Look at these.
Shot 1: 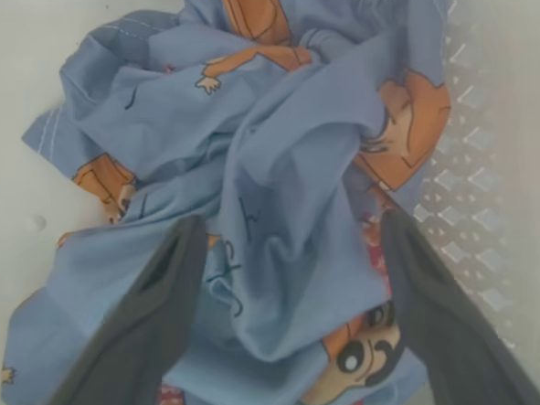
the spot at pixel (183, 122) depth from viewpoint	115 mm.
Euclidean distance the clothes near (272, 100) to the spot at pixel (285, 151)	13 mm.
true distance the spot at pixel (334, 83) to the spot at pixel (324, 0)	32 mm.
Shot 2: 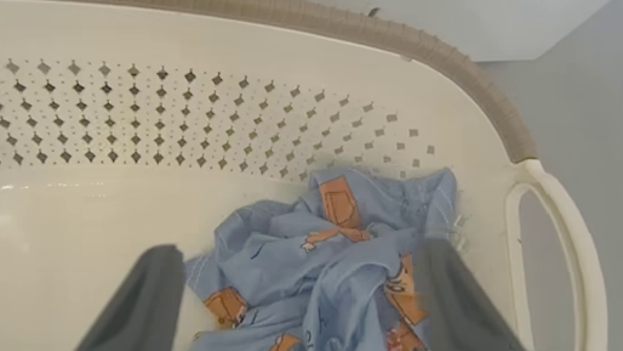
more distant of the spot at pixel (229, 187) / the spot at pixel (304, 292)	The spot at pixel (229, 187).
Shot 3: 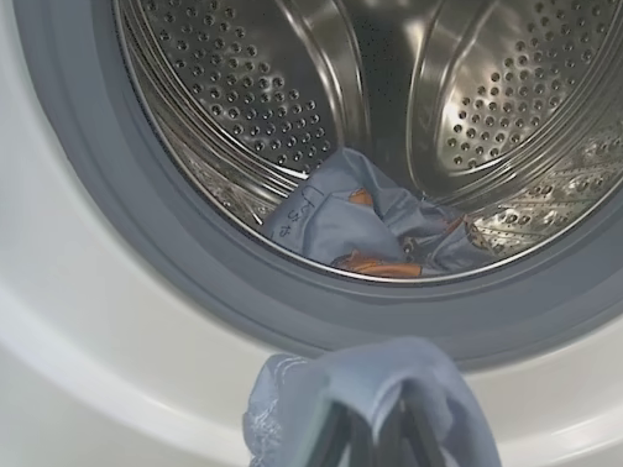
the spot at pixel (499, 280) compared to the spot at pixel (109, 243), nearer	The spot at pixel (109, 243).
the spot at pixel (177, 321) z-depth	317 mm.
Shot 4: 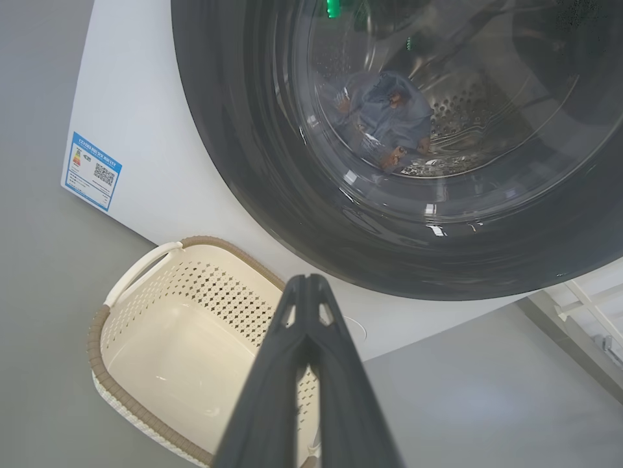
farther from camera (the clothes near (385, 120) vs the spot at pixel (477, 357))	The spot at pixel (477, 357).
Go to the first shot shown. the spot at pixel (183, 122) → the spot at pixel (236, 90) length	16 mm.
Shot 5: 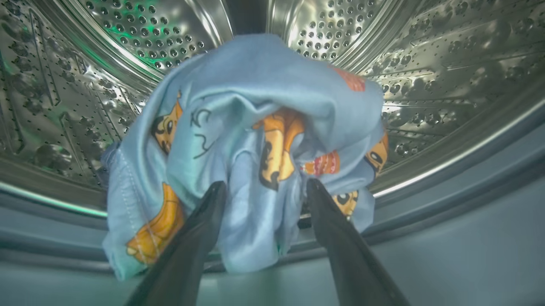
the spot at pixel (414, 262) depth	109 mm.
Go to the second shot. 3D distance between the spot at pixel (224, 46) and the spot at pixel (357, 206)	103 mm.
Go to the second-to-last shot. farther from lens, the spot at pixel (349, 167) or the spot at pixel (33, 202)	The spot at pixel (33, 202).
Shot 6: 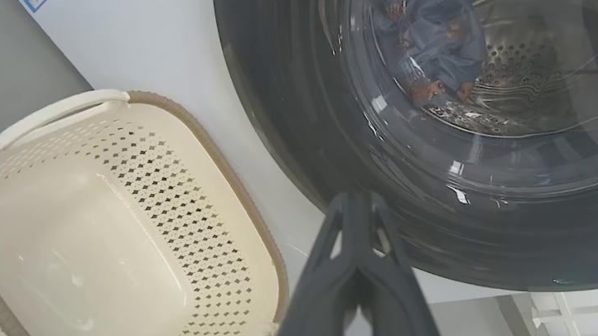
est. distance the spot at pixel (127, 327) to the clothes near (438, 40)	448 mm.
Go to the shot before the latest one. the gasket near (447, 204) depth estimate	113 mm.
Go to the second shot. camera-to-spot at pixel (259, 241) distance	300 mm.
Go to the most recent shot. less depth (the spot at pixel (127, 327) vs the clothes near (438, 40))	The clothes near (438, 40).
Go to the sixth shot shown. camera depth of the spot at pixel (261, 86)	352 mm.
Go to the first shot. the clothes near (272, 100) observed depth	102 mm.
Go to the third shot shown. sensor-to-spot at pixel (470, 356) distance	324 mm.
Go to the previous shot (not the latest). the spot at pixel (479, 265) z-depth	93 mm.
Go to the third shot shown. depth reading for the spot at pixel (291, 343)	322 mm.
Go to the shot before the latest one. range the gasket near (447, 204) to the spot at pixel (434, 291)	46 mm.
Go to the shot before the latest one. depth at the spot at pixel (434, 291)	99 mm.
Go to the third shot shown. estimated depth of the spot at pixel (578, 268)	327 mm.
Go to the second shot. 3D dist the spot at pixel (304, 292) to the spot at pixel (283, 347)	26 mm.
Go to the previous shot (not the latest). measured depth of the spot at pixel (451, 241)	104 mm.
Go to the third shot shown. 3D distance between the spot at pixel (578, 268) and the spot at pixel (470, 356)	81 mm.
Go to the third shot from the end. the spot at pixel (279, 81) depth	293 mm.
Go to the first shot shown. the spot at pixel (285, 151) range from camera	101 mm.
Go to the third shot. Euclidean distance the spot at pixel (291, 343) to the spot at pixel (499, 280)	135 mm.
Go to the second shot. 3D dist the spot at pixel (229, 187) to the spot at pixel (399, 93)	136 mm.
